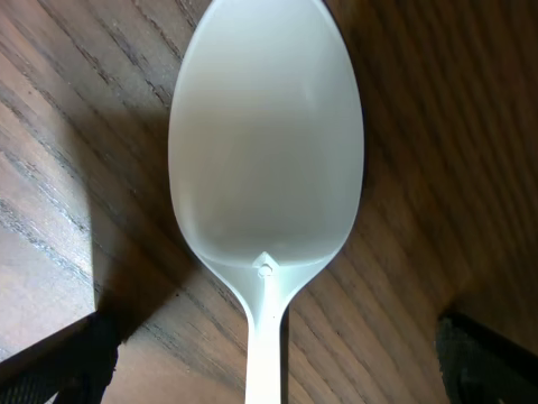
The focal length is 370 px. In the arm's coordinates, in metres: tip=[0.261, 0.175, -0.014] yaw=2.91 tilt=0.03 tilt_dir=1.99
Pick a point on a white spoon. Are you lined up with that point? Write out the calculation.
White spoon: at (266, 139)
Where the gripper would land: (269, 329)
Gap right in the image ≈ -0.001 m
Gap up in the image ≈ 0.052 m
Image right, in the arm's axes = (cos(yaw), sin(yaw)) = (cos(2.91), sin(2.91)) = (-0.973, 0.230)
Image up, in the arm's axes = (-sin(yaw), cos(yaw)) = (-0.230, -0.973)
Move = gap right · image right + gap up · image up = -0.001 · (-0.973, 0.230) + 0.052 · (-0.230, -0.973) = (-0.011, -0.051) m
Goal = tip + move = (0.261, 0.175) + (-0.011, -0.051) = (0.250, 0.124) m
Distance to move = √((-0.011)² + (-0.051)²) = 0.052 m
Lined up (within 0.02 m)? 0.052 ≥ 0.02, so no
